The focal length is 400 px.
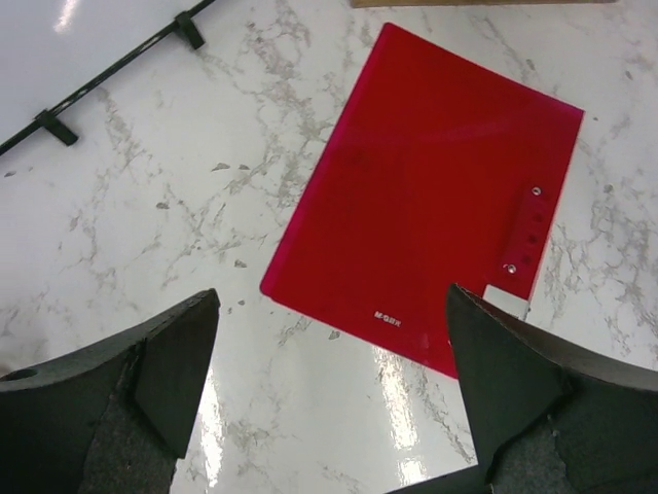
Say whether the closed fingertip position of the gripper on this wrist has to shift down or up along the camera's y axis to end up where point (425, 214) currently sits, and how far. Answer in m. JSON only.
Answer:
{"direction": "up", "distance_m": 0.051}

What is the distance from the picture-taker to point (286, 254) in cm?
36.3

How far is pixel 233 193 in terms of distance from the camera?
1.202 feet

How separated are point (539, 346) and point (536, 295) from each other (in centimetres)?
34.7

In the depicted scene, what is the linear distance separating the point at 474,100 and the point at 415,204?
0.137 metres

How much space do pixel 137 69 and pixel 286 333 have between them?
28.1 centimetres

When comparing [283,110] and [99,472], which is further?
[283,110]

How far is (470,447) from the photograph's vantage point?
36.1 cm

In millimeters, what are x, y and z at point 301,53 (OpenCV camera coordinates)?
(-33, -197, 404)

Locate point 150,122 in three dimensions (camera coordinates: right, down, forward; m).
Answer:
(-0.168, -0.115, 0.365)

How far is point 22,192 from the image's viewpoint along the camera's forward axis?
13.24 inches

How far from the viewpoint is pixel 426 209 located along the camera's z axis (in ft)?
1.284

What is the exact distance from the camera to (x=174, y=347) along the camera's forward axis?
0.110 meters

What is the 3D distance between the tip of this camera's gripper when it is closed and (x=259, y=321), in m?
0.215

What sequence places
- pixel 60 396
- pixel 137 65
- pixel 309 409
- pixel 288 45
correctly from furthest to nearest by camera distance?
pixel 288 45 > pixel 137 65 > pixel 309 409 > pixel 60 396

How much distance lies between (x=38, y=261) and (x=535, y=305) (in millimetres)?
449

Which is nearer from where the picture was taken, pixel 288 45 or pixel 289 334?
pixel 289 334

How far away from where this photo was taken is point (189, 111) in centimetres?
37.3

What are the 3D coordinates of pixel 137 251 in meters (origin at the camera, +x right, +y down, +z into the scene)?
(-0.169, 0.003, 0.343)

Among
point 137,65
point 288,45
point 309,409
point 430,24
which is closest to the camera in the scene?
point 309,409

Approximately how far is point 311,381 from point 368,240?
13.6cm

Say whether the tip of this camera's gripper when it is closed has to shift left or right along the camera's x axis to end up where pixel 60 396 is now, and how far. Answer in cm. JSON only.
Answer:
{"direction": "left", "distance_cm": 4.4}

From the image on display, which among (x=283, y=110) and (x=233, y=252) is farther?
(x=283, y=110)

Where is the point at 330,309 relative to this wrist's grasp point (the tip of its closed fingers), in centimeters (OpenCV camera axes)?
(-0.2, 3.5, 21.1)

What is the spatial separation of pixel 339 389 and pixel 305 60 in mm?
318

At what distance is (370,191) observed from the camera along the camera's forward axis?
0.387 meters

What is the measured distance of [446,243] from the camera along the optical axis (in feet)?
1.270
